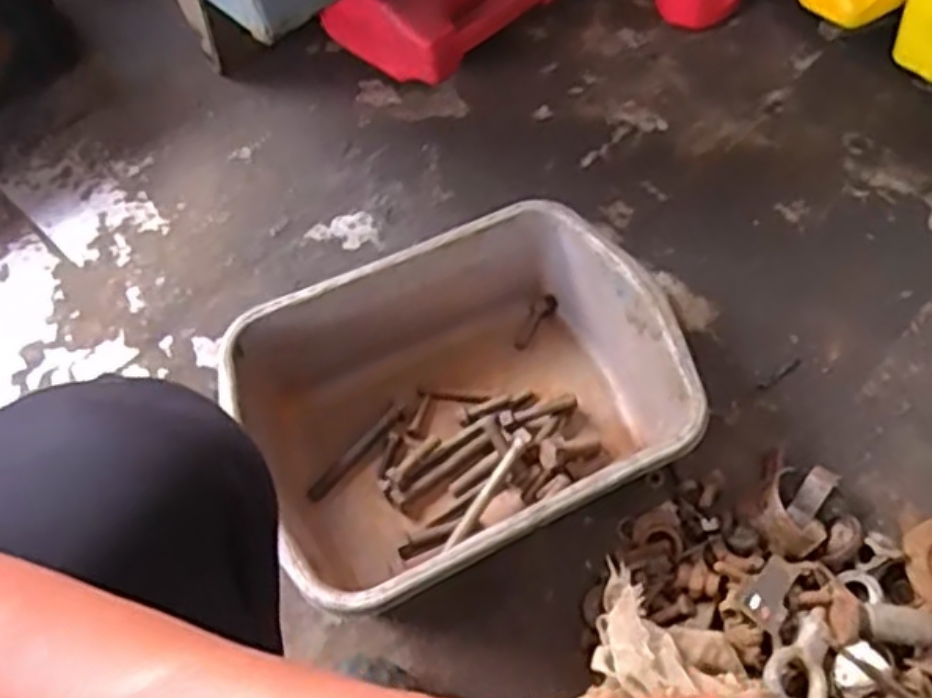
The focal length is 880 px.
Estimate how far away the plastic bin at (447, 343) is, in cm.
73.6
